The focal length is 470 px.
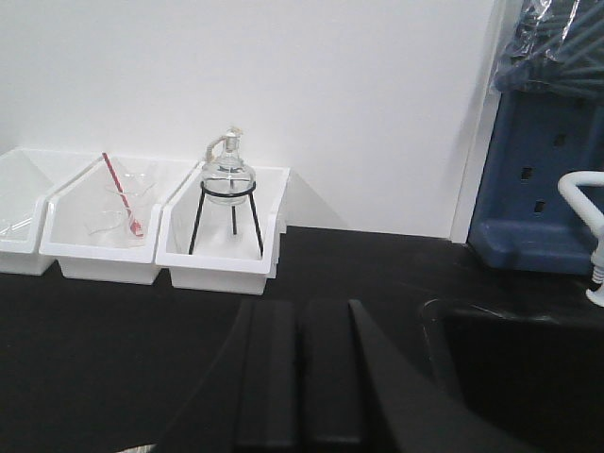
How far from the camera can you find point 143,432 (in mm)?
460

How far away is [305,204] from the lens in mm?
834

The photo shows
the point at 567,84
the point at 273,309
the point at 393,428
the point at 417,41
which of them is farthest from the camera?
the point at 417,41

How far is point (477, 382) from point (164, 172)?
1.888 feet

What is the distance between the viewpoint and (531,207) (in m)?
0.770

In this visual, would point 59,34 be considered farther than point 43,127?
No

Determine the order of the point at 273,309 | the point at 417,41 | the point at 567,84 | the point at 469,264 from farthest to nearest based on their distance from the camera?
1. the point at 469,264
2. the point at 417,41
3. the point at 567,84
4. the point at 273,309

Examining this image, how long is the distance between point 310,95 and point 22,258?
484 mm

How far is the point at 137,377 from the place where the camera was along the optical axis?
0.521 m

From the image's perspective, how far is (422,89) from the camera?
730 millimetres

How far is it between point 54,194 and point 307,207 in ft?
1.305

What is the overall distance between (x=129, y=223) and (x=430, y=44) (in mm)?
549

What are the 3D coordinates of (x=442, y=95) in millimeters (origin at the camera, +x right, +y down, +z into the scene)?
(221, -182, 732)

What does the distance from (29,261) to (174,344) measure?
26.5 centimetres

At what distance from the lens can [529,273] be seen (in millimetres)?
736

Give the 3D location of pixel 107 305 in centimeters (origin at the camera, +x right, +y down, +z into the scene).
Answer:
(-25.8, 12.5, 62.9)

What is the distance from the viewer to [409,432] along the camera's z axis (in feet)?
0.211

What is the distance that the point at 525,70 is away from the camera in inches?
24.21

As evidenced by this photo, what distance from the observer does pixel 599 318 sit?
65.7cm

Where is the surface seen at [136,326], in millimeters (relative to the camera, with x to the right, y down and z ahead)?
(-207, 144, 596)

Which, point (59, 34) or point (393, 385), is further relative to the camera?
point (59, 34)

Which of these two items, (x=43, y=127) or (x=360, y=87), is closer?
(x=360, y=87)

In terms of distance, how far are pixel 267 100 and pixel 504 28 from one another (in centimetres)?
36.4
